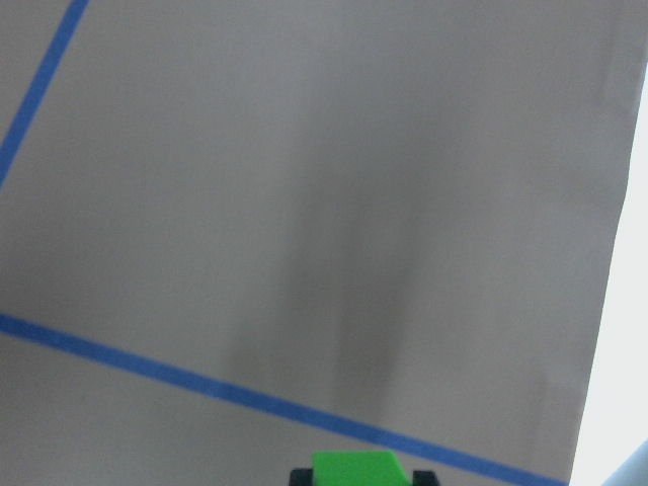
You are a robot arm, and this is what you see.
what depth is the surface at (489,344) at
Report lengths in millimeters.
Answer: The camera is 314 millimeters from the surface at (489,344).
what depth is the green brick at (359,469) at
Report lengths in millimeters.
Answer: The camera is 164 millimeters from the green brick at (359,469).
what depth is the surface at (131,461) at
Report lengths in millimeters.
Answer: The camera is 264 millimeters from the surface at (131,461).
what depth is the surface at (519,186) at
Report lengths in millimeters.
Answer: The camera is 337 millimeters from the surface at (519,186).
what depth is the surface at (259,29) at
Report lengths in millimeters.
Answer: The camera is 320 millimeters from the surface at (259,29).
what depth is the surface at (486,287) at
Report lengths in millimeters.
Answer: The camera is 321 millimeters from the surface at (486,287).
